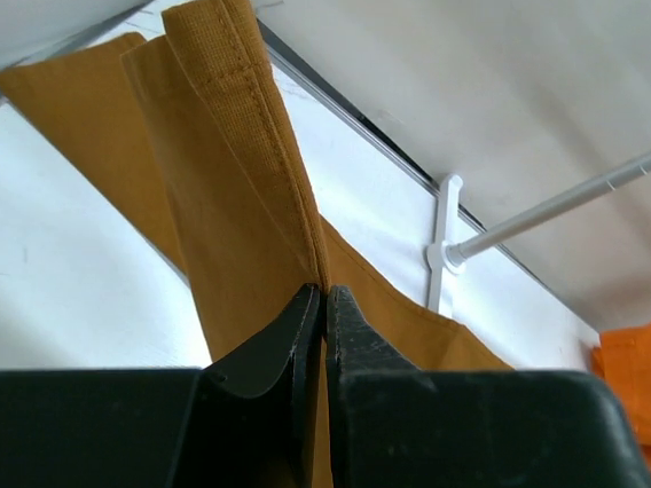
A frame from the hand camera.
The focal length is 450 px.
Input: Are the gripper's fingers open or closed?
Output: Closed on the fabric
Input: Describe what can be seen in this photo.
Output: A dark two-fingered gripper is holding the stitched edge of a piece of brown fabric. The cloth hangs and spreads over a white surface. A white pole with a bracket-like foot is on the right, and something orange shows at the right edge.
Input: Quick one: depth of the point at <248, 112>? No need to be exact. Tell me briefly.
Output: About 14 cm.
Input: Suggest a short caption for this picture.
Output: Gripper lifting brown cloth by its edge
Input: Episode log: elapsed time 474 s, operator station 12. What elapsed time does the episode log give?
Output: The log gives an elapsed time of 474 s.
